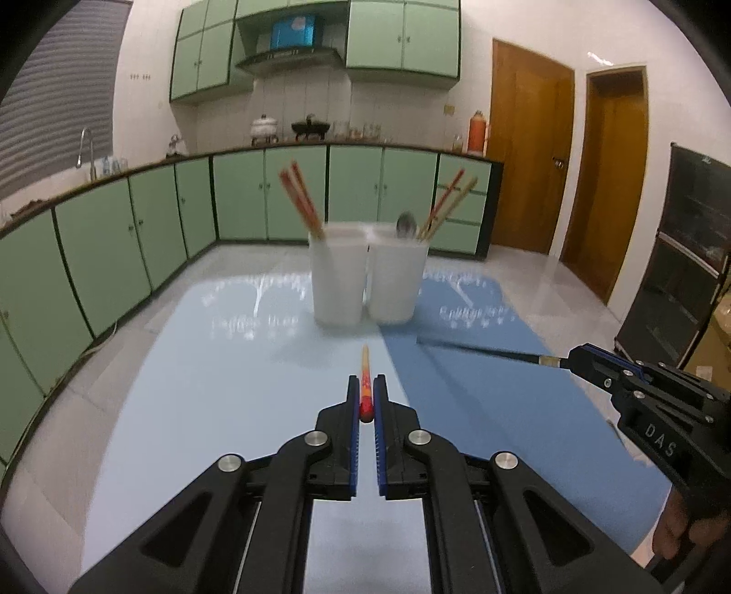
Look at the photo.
[request] what's the real distance point (471, 430) to point (179, 178)
(A) 1.20 m
(B) 2.01 m
[reply] B
[request] what's the real distance point (526, 113) to point (434, 243)
(A) 1.57 m
(B) 0.81 m
(C) 3.04 m
(D) 0.41 m
[reply] A
[request] what's the real distance point (489, 306) to point (250, 271)
(A) 1.56 m
(B) 0.55 m
(C) 2.63 m
(D) 0.93 m
[reply] A
[request] What distance is point (471, 430) from the camera at?
(A) 0.51 m
(B) 0.12 m
(C) 1.05 m
(D) 0.25 m
[reply] D
[request] Depth of point (489, 306) from the viewer?
(A) 0.45 m
(B) 0.10 m
(C) 0.21 m
(D) 0.94 m
[reply] A
[request] If I'm looking through this camera, how far away is point (179, 178)?
(A) 1.39 m
(B) 0.70 m
[reply] A
[request] What is the depth value of point (468, 230)?
(A) 1.85 m
(B) 1.04 m
(C) 5.86 m
(D) 3.30 m
[reply] A
